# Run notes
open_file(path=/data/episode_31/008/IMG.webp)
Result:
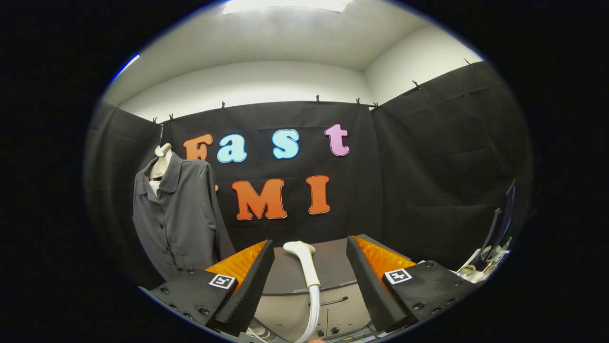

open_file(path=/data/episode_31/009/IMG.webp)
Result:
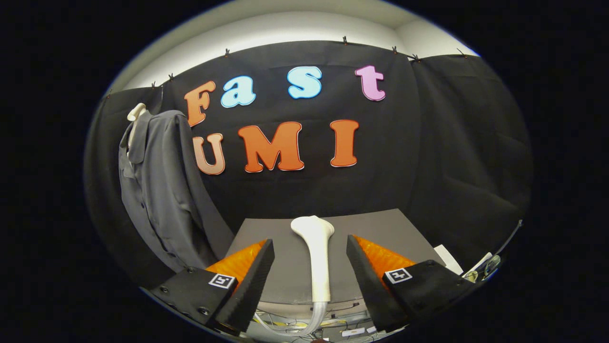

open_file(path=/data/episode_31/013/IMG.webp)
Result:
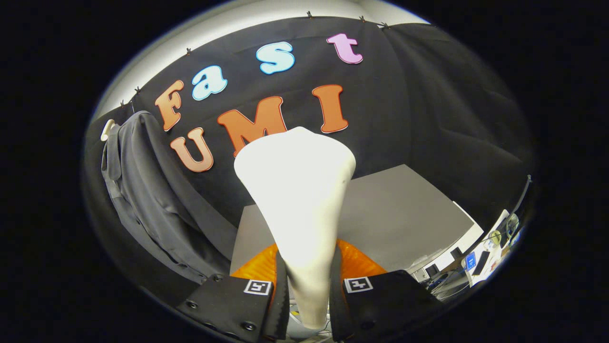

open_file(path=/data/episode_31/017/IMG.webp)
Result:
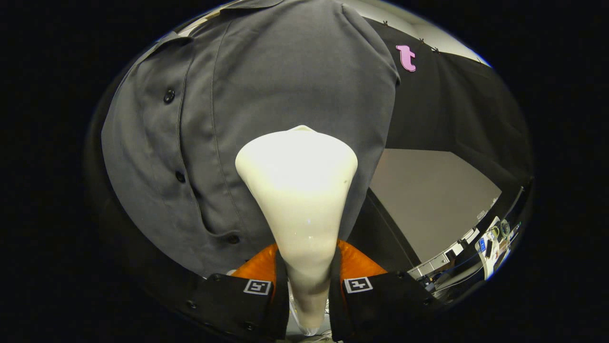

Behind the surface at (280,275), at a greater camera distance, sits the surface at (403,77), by 24.4 inches.
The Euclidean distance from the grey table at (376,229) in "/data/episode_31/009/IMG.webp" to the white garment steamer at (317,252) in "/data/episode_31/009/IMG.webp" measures 8.7 inches.
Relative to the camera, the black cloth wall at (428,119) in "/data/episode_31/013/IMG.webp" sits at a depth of 29.1 inches.
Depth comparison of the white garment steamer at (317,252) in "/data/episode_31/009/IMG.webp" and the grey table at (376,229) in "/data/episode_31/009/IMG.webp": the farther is the grey table.
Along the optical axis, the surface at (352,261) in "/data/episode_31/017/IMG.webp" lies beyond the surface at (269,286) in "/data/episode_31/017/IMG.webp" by 1.3 inches.
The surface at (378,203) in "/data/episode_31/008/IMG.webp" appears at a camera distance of 50.2 inches.
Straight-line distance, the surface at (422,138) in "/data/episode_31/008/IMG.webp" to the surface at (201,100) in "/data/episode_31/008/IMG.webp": 80.3 inches.
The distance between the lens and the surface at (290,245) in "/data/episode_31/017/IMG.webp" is 3.8 inches.
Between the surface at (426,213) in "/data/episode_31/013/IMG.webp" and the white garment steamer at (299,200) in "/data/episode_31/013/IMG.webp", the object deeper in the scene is the surface at (426,213) in "/data/episode_31/013/IMG.webp".
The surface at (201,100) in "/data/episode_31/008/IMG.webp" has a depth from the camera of 42.1 inches.
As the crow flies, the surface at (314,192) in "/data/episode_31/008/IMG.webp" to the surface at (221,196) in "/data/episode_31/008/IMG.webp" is 28.1 inches.
